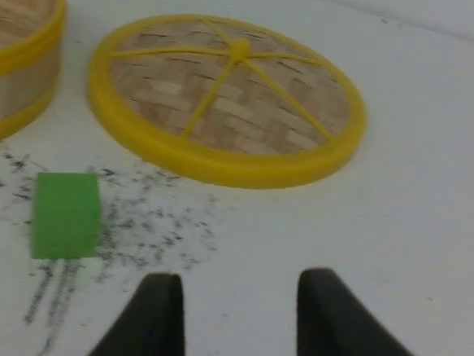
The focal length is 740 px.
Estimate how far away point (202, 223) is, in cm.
45.8
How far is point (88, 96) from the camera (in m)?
0.541
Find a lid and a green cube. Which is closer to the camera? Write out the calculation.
Lid: pixel (217, 98), depth: about 52.7 cm
Green cube: pixel (66, 209), depth: about 39.5 cm
Depths: 39.5 < 52.7
Answer: green cube
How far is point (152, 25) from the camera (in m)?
0.615
